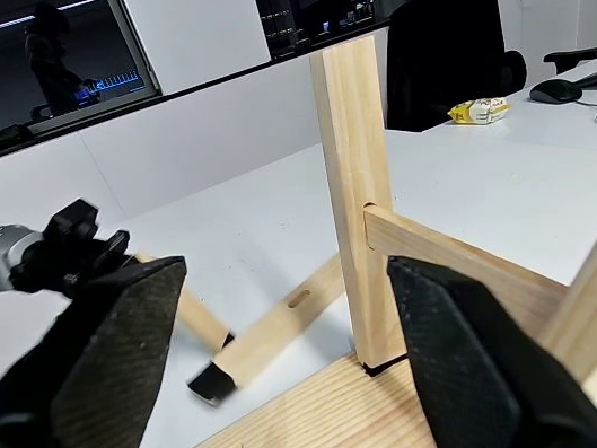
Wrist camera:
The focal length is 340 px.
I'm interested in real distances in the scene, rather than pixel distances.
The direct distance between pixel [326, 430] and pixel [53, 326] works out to 19.8 cm.
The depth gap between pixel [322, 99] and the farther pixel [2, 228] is 15.3 cm.
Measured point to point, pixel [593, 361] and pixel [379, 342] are 14.1 cm apart.
